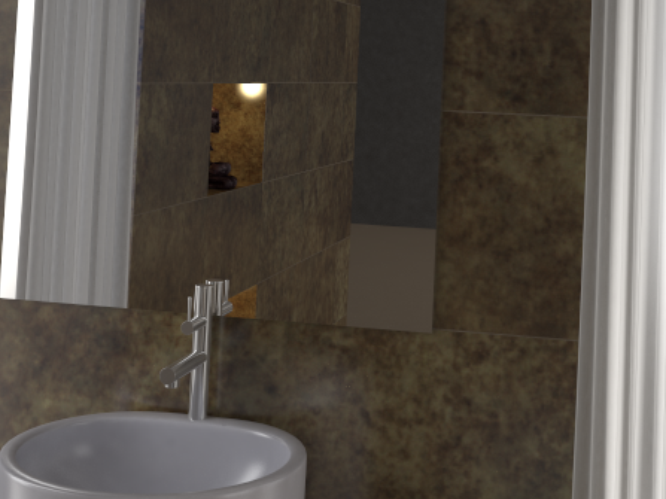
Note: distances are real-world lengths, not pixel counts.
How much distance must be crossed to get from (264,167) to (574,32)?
569 mm

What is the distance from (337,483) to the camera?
2.25 metres

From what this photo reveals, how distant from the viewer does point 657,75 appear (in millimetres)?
1998

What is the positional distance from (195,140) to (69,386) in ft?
1.58

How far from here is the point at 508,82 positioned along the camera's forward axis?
6.88 ft

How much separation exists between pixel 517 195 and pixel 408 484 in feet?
1.65

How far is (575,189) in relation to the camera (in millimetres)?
2094

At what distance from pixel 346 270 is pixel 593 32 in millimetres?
569

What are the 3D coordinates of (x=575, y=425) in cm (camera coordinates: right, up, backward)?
(38, -27, -211)

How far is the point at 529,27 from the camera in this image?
208cm

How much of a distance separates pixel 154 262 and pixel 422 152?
504mm

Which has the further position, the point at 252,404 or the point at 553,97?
the point at 252,404

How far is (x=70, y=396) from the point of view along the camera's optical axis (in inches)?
92.5

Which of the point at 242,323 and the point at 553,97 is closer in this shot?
the point at 553,97

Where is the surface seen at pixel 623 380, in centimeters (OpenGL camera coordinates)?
(46, -20, -208)

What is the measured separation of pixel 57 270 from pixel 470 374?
0.74 metres

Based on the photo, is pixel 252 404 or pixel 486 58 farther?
pixel 252 404

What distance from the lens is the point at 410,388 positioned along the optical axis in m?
2.20

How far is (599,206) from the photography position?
2.08 meters

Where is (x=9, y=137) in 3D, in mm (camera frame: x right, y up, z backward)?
(-570, 199, -2314)

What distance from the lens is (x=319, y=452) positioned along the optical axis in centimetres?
225
